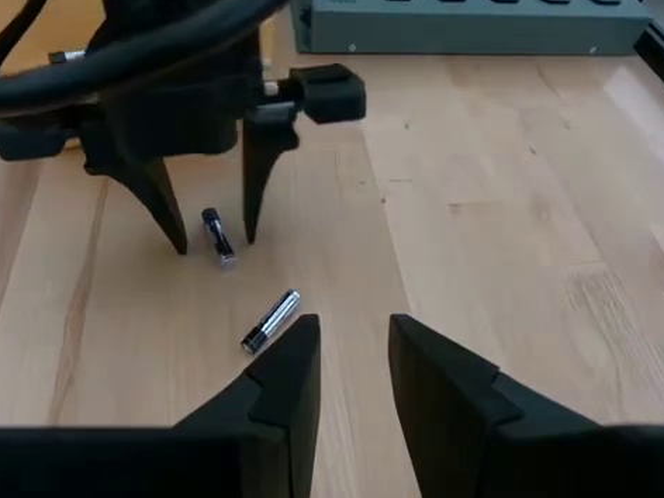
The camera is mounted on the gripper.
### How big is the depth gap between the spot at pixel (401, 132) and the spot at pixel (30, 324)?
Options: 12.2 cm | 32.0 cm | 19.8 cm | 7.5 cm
12.2 cm

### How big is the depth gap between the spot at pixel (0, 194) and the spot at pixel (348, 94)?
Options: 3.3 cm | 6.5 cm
6.5 cm

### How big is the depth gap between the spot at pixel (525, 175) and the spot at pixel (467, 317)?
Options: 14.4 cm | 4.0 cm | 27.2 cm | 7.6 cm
7.6 cm

